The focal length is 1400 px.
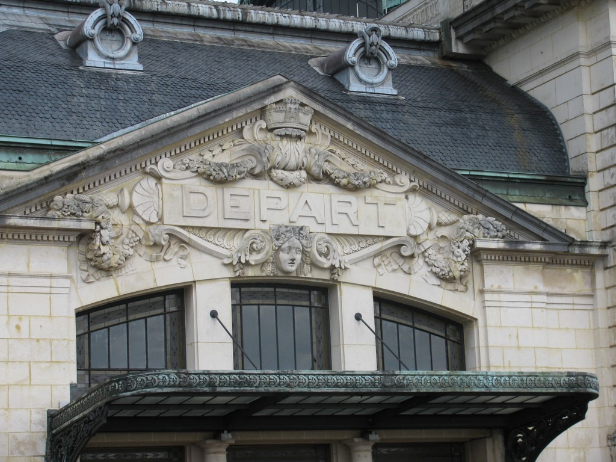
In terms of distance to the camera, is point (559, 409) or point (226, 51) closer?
point (559, 409)

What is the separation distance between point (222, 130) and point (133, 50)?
3864 millimetres

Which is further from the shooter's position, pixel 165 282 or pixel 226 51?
pixel 226 51

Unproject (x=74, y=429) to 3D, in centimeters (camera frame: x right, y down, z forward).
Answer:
(-392, 334, 2358)

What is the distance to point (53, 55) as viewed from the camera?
29656 millimetres

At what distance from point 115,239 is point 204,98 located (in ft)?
15.1

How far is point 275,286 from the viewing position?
27750 millimetres

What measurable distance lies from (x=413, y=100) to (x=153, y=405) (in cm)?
1121

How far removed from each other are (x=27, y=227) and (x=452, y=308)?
888cm

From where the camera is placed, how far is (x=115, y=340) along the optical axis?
86.8ft

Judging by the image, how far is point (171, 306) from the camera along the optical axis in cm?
2698

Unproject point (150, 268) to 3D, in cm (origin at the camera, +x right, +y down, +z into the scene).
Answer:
(-295, 71, 2633)

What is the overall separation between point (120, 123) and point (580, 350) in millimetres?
10904

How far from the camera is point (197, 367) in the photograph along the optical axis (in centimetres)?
2638

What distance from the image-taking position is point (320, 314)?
28.1m

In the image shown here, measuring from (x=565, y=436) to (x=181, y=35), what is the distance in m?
12.8

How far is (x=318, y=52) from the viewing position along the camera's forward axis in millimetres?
34250

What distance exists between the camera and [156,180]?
26.7 metres

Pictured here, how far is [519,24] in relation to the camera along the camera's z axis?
33.7 m

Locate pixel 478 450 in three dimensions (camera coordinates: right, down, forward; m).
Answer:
(3.52, 4.54, 28.97)
